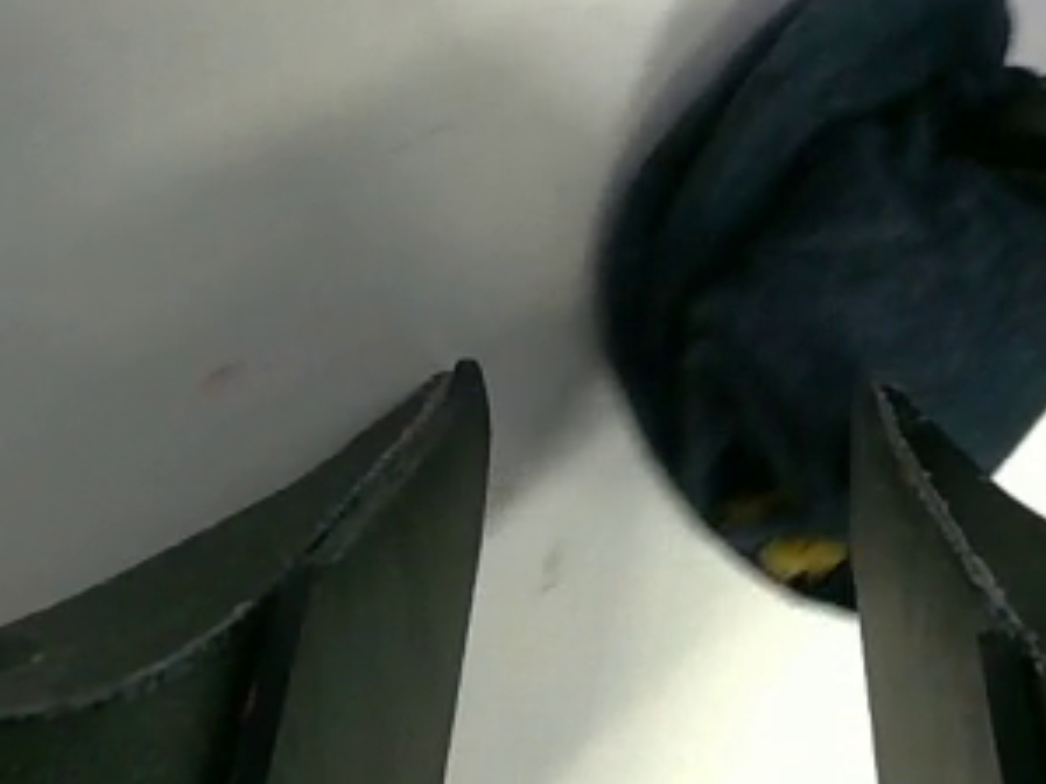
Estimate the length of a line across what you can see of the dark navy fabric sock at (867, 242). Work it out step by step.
Actual size ~ 5.8 cm
Edges: (714, 81), (1034, 419)
Size in the image = sqrt((1034 - 714)**2 + (419 - 81)**2) = 465 px
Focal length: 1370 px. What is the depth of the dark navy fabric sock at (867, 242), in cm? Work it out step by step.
Depth = focal length * actual size / size in the image = 1370 * 5.8 / 465 = 17.1 cm
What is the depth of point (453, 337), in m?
0.150
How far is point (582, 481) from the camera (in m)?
0.172
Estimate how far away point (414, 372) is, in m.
0.147
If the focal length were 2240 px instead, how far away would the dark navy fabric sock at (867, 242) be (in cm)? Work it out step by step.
Depth = focal length * actual size / size in the image = 2240 * 5.8 / 465 = 27.9 cm
